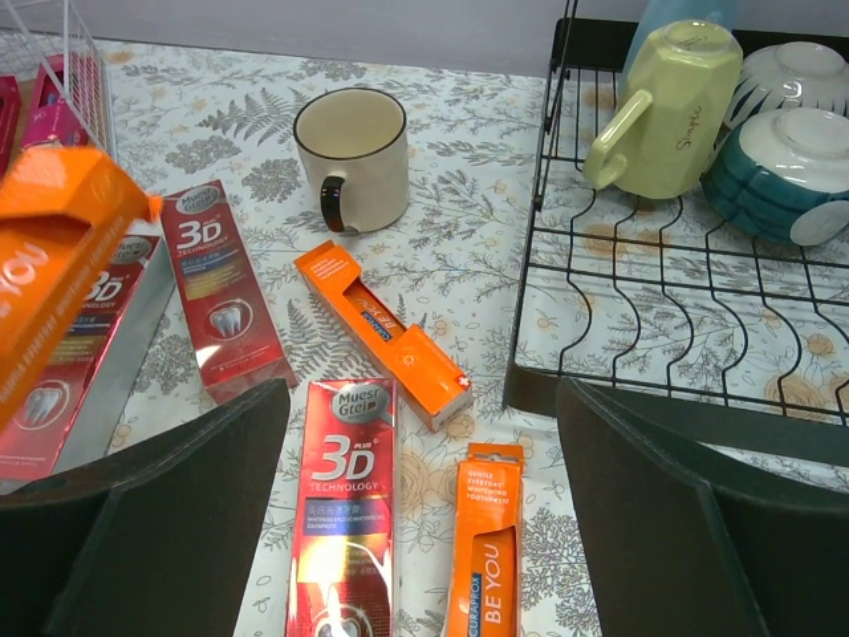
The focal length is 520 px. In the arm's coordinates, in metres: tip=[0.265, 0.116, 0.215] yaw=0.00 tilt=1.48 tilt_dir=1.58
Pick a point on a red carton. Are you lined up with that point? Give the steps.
Red carton: pixel (240, 354)
Spot straight below the gripper: (438, 545)
Error right in the image ≈ -0.130 m
Error up in the image ≈ 0.111 m
Image right, in the arm's axes = (cos(yaw), sin(yaw)) = (cos(0.00), sin(0.00)) = (1.000, 0.000)
Image up, in the arm's axes = (-sin(yaw), cos(yaw)) = (0.000, 1.000)
Move = error right × image right + error up × image up = -0.130 × (1.000, 0.000) + 0.111 × (0.000, 1.000) = (-0.130, 0.111) m
Goal = tip + move = (0.265, 0.116) + (-0.130, 0.111) = (0.135, 0.227) m
Distance to move = √((-0.130)² + 0.111²) = 0.171 m
Lined up (within 0.02 m)? 0.171 ≥ 0.02, so no
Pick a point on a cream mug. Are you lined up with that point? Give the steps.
Cream mug: pixel (653, 151)
Spot straight below the gripper: (438, 545)
Error right in the image ≈ 0.170 m
Error up in the image ≈ 0.269 m
Image right, in the arm's axes = (cos(yaw), sin(yaw)) = (cos(0.00), sin(0.00)) = (1.000, 0.000)
Image up, in the arm's axes = (-sin(yaw), cos(yaw)) = (0.000, 1.000)
Move = error right × image right + error up × image up = 0.170 × (1.000, 0.000) + 0.269 × (0.000, 1.000) = (0.170, 0.269) m
Goal = tip + move = (0.265, 0.116) + (0.170, 0.269) = (0.435, 0.385) m
Distance to move = √(0.170² + 0.269²) = 0.318 m
Lined up (within 0.02 m)? 0.318 ≥ 0.02, so no
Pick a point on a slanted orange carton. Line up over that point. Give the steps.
Slanted orange carton: pixel (69, 205)
Spot straight below the gripper: (438, 545)
Error right in the image ≈ -0.142 m
Error up in the image ≈ 0.087 m
Image right, in the arm's axes = (cos(yaw), sin(yaw)) = (cos(0.00), sin(0.00)) = (1.000, 0.000)
Image up, in the arm's axes = (-sin(yaw), cos(yaw)) = (0.000, 1.000)
Move = error right × image right + error up × image up = -0.142 × (1.000, 0.000) + 0.087 × (0.000, 1.000) = (-0.142, 0.087) m
Goal = tip + move = (0.265, 0.116) + (-0.142, 0.087) = (0.123, 0.203) m
Distance to move = √((-0.142)² + 0.087²) = 0.167 m
Lined up before the move (within 0.02 m)? 0.167 ≥ 0.02, so no
